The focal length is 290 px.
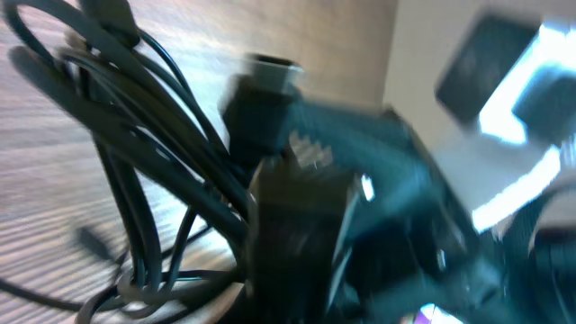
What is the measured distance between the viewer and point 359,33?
589 mm

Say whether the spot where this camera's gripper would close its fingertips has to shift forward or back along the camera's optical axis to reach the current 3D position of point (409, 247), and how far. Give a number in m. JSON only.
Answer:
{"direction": "forward", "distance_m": 0.022}

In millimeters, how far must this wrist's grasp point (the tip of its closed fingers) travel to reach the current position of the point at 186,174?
45

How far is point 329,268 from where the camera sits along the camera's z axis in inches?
2.47

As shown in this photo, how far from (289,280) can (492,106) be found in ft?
0.339

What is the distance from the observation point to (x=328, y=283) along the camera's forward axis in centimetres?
6.3

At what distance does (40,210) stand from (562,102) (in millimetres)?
288

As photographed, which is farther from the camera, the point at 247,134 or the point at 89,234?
the point at 89,234

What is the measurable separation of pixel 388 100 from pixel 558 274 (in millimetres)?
751

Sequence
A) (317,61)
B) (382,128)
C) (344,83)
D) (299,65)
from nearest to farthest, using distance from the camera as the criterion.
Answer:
(382,128) → (299,65) → (317,61) → (344,83)

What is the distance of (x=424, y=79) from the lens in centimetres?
76.7

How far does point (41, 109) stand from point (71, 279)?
0.437 ft

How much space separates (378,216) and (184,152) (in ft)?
0.250

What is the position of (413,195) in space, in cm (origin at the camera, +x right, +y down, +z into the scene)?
(4.8, 1.3, 11.2)

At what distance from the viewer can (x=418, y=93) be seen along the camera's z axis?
0.782 metres

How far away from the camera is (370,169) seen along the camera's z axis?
0.109 meters

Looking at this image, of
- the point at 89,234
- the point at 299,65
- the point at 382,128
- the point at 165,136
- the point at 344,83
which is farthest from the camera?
the point at 344,83

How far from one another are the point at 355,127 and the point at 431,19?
0.789m

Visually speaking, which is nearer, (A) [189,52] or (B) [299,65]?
(A) [189,52]

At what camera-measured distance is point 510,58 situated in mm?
107

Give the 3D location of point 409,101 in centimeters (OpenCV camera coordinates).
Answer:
(33.3, -16.9, 79.8)

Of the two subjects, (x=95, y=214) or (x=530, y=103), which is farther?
(x=95, y=214)

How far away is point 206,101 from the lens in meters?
0.303

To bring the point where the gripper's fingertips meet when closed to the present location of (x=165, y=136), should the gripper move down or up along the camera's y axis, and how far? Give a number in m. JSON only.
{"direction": "up", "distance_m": 0.042}

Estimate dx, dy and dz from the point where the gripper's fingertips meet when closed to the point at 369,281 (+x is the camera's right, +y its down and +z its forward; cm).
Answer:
(3.4, 1.5, 2.4)

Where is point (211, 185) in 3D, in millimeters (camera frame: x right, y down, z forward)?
(-26, 8, 101)

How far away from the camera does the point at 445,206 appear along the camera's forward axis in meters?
0.114
